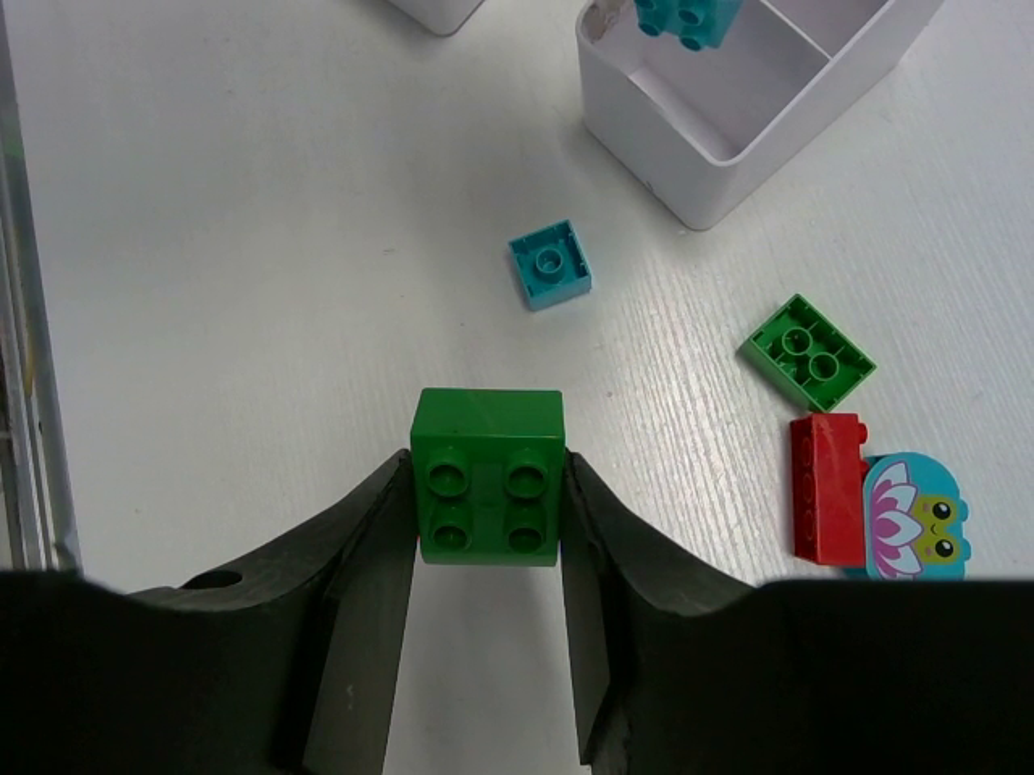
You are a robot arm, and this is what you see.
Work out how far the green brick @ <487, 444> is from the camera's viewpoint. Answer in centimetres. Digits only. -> 12.8
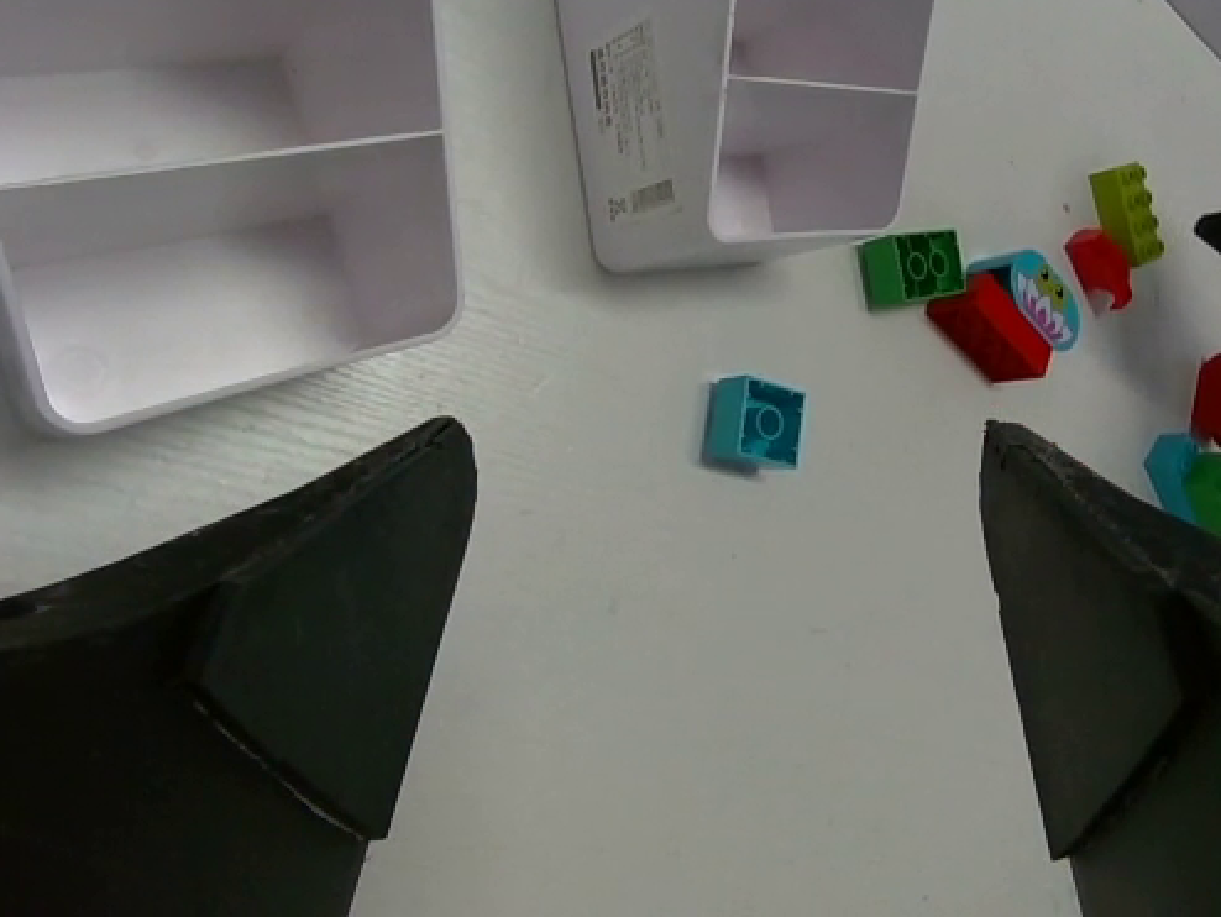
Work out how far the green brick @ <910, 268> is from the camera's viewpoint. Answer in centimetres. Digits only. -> 46.0
